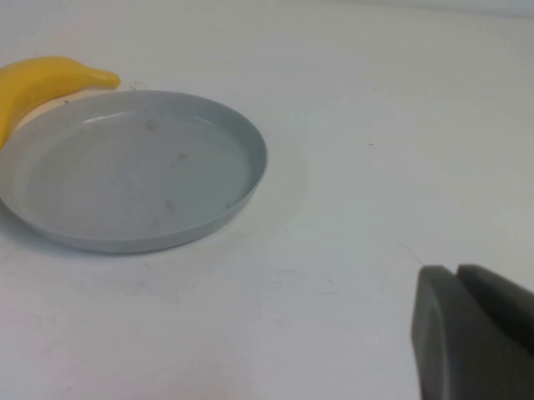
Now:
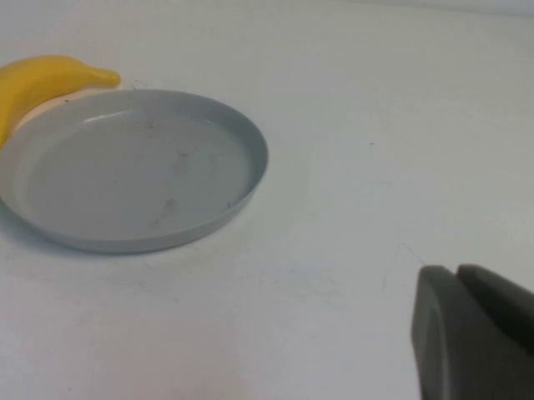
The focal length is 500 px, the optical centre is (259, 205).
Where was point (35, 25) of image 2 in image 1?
[34, 26]
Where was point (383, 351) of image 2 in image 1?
[382, 350]
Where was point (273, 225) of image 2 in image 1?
[272, 225]
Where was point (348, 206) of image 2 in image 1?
[347, 206]
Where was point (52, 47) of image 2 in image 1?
[52, 49]
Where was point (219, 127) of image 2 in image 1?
[218, 127]
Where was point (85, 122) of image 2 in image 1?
[84, 123]
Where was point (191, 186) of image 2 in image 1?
[190, 186]
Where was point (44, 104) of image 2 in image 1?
[43, 105]
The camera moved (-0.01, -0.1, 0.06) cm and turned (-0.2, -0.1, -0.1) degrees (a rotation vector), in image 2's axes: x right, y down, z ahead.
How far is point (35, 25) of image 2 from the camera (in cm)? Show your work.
Match in image 1: (34, 26)
Lens distortion: small
Without the rotation = (34, 26) rotated by (0.2, 0.1, 0.1) degrees = (35, 24)
Shift in y = 24 − 25 = -1 px, too small to triangulate
Estimated depth ≈ 52.6 cm
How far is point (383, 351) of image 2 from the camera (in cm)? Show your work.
Match in image 1: (382, 350)
Lens distortion: small
Without the rotation = (382, 350) rotated by (0.2, 0.1, 0.1) degrees = (383, 348)
Shift in y = 348 − 351 = -3 px, too small to triangulate
Estimated depth ≈ 26.3 cm
